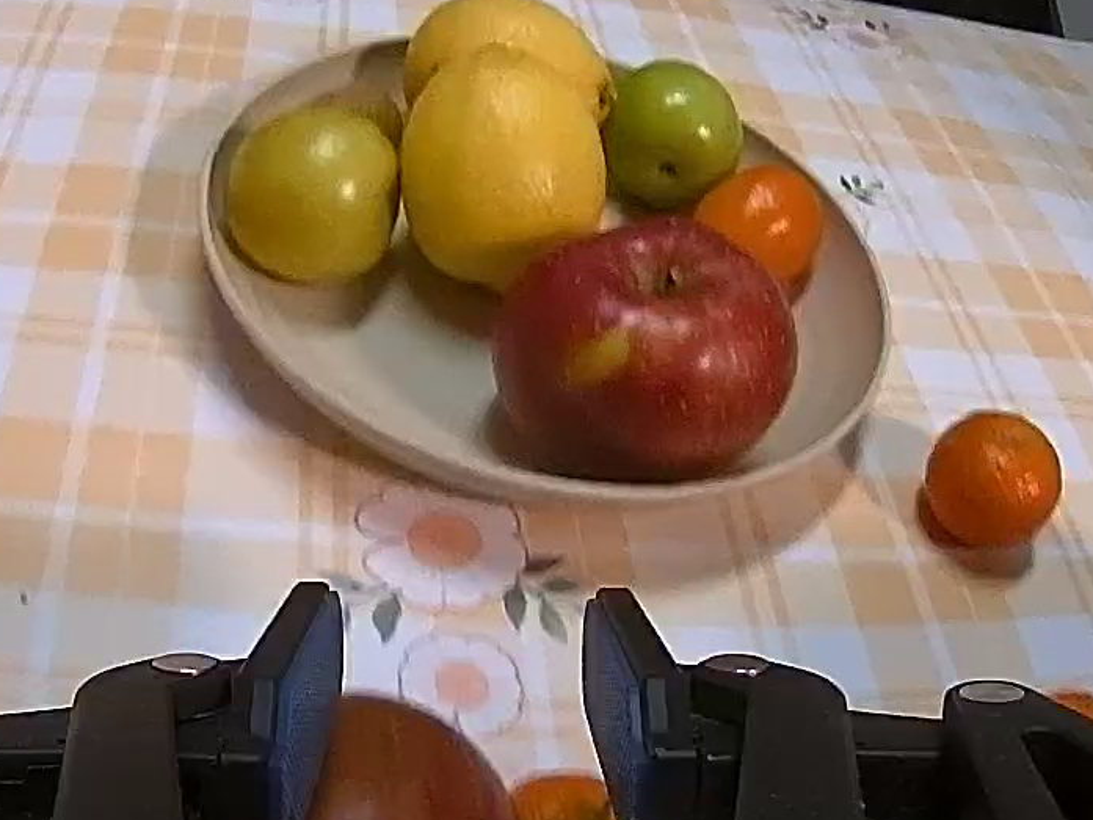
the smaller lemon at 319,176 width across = 0.044 metres.
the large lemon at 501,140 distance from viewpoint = 0.294 metres.
